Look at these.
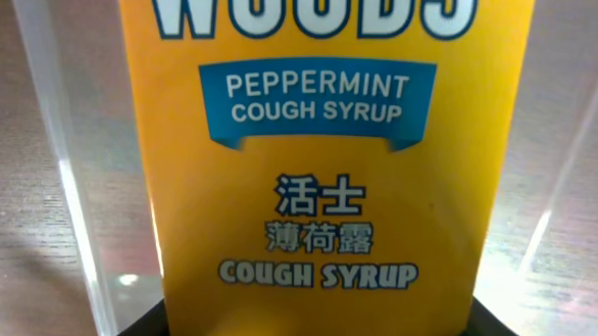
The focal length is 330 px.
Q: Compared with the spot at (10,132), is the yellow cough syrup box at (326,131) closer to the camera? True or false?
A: True
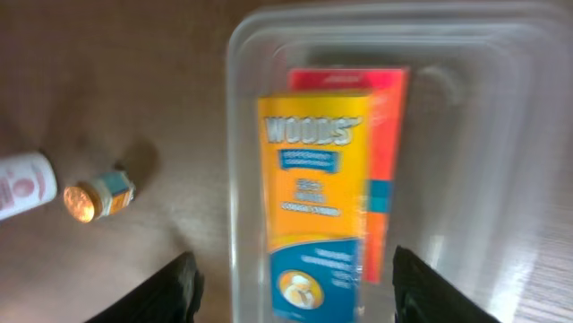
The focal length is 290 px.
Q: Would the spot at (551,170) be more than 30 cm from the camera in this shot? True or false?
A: False
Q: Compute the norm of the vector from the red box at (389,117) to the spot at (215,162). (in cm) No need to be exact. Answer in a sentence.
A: They're about 17 cm apart.
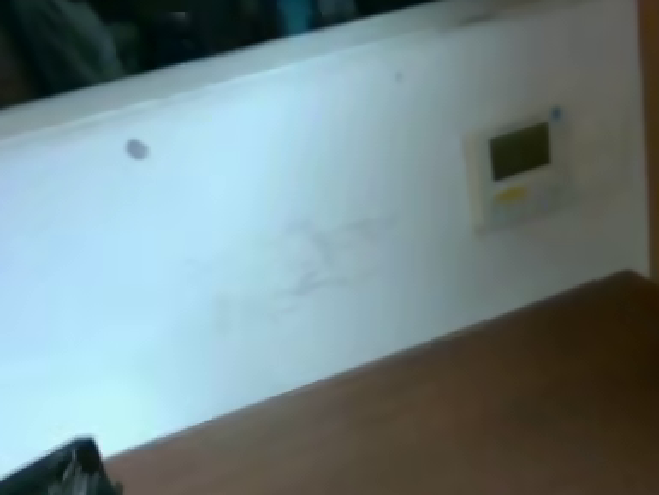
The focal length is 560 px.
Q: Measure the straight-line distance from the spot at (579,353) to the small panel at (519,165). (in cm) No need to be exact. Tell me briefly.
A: Best guess: 23 cm.
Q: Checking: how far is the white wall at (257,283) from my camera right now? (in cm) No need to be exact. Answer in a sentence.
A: That's 64 cm.
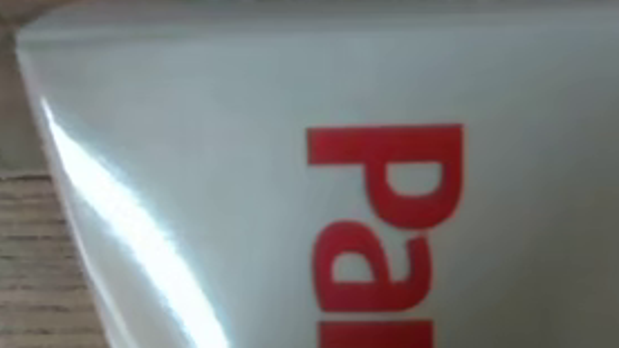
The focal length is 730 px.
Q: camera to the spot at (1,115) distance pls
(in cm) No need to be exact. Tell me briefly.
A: Roughly 8 cm.
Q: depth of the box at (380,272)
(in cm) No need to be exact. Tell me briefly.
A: 6 cm or so.
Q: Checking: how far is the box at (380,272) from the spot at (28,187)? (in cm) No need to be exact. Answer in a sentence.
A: That's roughly 5 cm.
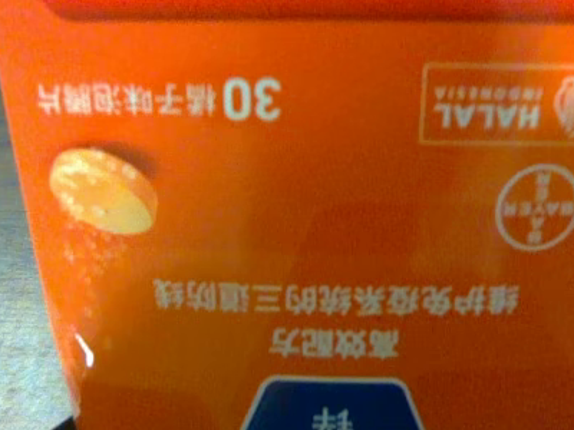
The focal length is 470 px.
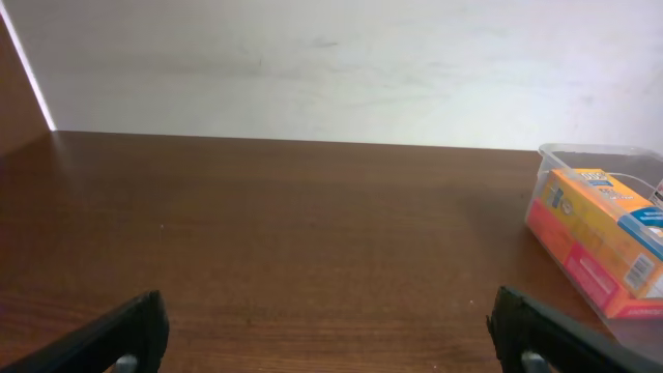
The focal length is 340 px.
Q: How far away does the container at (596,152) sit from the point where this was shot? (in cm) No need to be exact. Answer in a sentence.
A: The camera is 38 cm from the container at (596,152).
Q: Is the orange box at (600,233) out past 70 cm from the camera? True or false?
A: False
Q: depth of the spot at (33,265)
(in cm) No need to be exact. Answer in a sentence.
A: The spot at (33,265) sits about 34 cm away.
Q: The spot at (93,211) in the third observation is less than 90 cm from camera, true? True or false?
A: True
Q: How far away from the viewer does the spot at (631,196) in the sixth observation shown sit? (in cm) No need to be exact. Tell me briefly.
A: 32 cm or so.
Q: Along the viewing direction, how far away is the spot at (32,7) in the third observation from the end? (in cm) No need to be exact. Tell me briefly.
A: Maybe 8 cm.
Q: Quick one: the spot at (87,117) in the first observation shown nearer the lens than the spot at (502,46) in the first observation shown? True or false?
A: False
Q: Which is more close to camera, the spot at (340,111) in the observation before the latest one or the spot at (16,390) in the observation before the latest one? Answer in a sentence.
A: The spot at (340,111) in the observation before the latest one is in front.
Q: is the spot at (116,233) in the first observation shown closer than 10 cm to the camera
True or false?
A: False
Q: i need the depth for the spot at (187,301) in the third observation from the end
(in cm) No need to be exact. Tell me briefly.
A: Estimated at 6 cm.
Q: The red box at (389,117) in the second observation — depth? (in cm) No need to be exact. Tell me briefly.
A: Maybe 17 cm.
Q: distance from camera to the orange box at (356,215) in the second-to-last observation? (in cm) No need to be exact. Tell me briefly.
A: Looks like 4 cm.
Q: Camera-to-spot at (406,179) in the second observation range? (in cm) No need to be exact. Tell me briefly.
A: Roughly 22 cm.
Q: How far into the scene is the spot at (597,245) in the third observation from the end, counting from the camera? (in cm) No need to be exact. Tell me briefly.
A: 6 cm from the camera.
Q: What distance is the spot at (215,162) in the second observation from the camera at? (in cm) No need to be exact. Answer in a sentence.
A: The camera is 28 cm from the spot at (215,162) in the second observation.
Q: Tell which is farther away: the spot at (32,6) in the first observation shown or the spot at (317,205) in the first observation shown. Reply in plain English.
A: The spot at (32,6) in the first observation shown, I'd say.
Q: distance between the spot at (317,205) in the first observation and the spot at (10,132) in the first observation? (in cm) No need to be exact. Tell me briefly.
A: Approximately 21 cm.
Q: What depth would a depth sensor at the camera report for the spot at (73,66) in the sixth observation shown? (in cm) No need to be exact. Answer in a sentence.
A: It's roughly 59 cm from the lens.
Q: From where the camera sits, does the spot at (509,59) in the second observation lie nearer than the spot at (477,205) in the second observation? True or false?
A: True
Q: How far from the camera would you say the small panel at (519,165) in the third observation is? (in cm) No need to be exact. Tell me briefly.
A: 65 cm, roughly.
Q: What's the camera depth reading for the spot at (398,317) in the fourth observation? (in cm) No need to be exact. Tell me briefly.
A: Estimated at 6 cm.
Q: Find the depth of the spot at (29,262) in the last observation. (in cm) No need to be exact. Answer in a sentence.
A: That's 35 cm.
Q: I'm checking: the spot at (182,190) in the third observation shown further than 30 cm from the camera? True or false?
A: True
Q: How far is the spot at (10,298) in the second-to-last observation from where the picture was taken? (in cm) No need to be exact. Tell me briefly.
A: Around 11 cm.
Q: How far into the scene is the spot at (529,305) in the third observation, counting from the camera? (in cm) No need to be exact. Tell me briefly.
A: Somewhere near 73 cm.
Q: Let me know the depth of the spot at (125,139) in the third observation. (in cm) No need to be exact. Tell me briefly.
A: Looks like 56 cm.
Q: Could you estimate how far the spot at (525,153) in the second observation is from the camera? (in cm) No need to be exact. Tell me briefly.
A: Around 19 cm.
